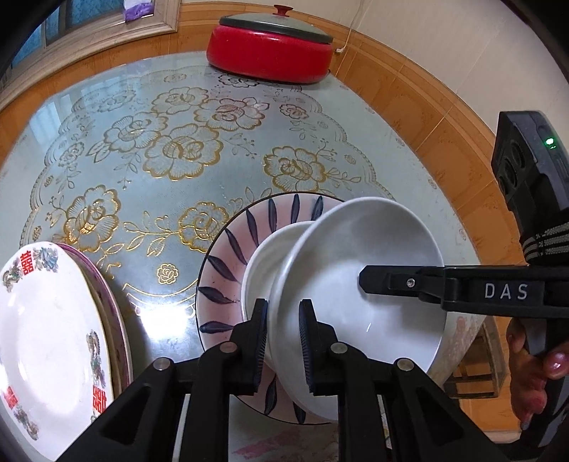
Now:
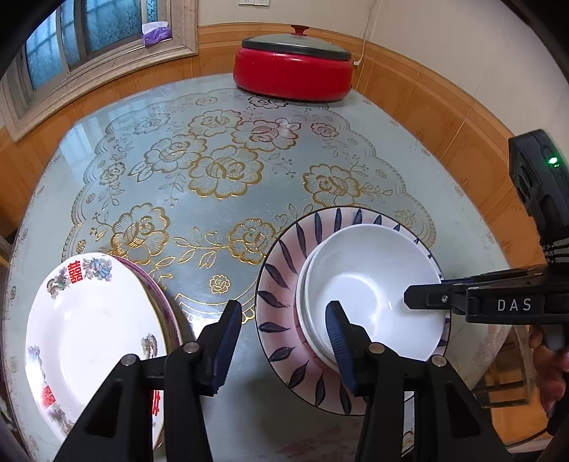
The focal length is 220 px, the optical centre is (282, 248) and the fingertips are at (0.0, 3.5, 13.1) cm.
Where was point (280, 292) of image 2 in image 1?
[227, 286]
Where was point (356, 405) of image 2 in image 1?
[309, 415]
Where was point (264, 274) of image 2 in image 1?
[207, 268]
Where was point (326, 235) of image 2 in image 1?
[282, 223]
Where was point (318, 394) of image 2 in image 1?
[268, 400]
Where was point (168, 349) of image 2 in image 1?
[110, 347]
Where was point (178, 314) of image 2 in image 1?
[125, 307]
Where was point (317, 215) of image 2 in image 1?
[271, 201]
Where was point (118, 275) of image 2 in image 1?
[64, 266]
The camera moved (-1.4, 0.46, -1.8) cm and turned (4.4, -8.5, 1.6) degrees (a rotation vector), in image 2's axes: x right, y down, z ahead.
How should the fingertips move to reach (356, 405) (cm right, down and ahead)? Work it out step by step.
In image 1: (309, 415)
Lens distortion: large, but it has little effect on this depth
Without the rotation = (309, 415) rotated by (-4.4, 8.5, -1.6) degrees = (351, 448)
Shift in y = 448 - 405 = 43 px
Pixels from centre = 448 - 248 = 200 px
Depth = (focal length * move down - pixels from centre * move ahead) / shift = (220 * 0.46 - 200 * (-1.8)) / 43 = (101.2 - (-360)) / 43 = 461.2 / 43 = 10.7 cm
Right of the camera: about 4.7 cm
Down from the camera: about 10.0 cm
From the fingertips = (right, down, depth) - fingertips = (4.7, 10.0, 10.7) - (0.0, 3.5, 13.1) = (4.7, 6.5, -2.4) cm
Would closing now pinch that exact spot? no
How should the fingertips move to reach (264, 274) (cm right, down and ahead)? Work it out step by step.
In image 1: (207, 268)
Lens distortion: too large to triangulate
Depth by eye: about 15.2 cm
Right of the camera = (x - centre x) * depth / focal length = (264 - 282) * 15.2 / 220 = -1.2 cm
Down from the camera = (y - centre y) * depth / focal length = (274 - 248) * 15.2 / 220 = 1.8 cm
From the fingertips = (right, down, depth) - fingertips = (-1.2, 1.8, 15.2) - (0.0, 3.5, 13.1) = (-1.2, -1.7, 2.1) cm
Would closing now pinch that exact spot? no
